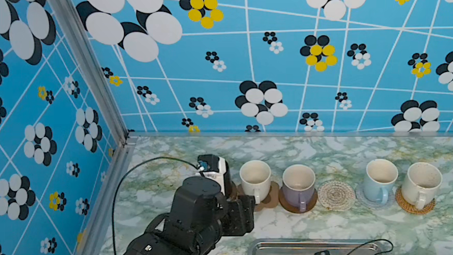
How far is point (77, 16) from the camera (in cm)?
95.2
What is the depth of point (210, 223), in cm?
57.2
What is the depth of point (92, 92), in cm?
109.6
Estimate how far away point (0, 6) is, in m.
0.752
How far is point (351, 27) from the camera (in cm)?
99.1
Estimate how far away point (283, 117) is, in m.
1.221
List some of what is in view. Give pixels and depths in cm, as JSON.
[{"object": "multicolour woven round coaster", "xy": [334, 195], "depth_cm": 107.3}, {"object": "tan wicker round coaster", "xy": [400, 200], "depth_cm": 106.3}]
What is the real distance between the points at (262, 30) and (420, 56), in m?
0.439
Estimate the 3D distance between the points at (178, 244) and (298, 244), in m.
0.489
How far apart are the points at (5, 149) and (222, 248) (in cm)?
51.5
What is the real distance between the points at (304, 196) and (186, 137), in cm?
47.4
